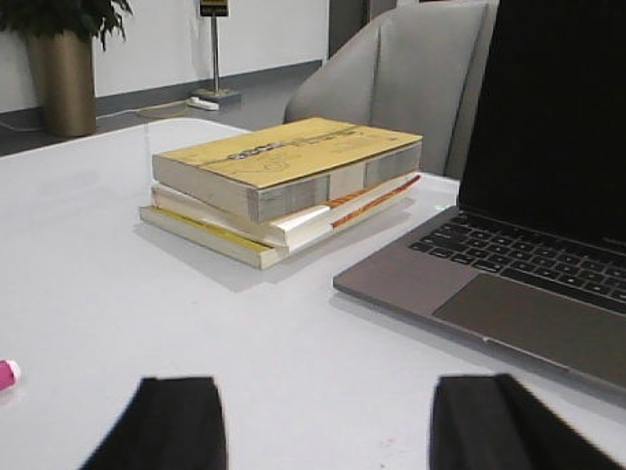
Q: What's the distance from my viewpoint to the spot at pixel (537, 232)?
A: About 23.4 in.
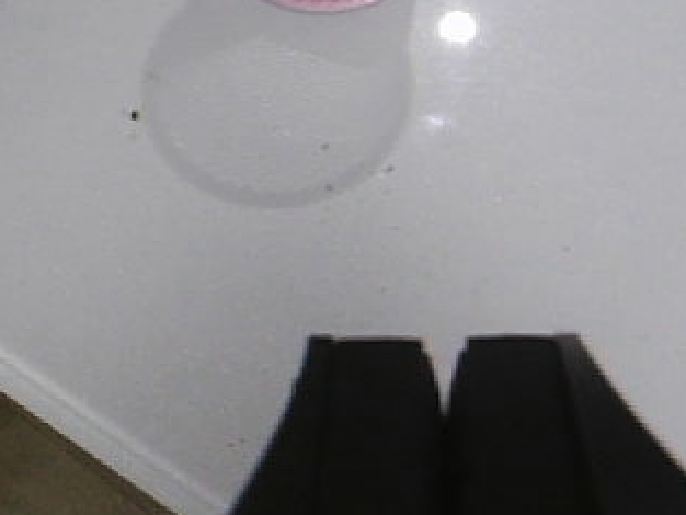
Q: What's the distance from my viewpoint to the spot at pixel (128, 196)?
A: About 14.0 in.
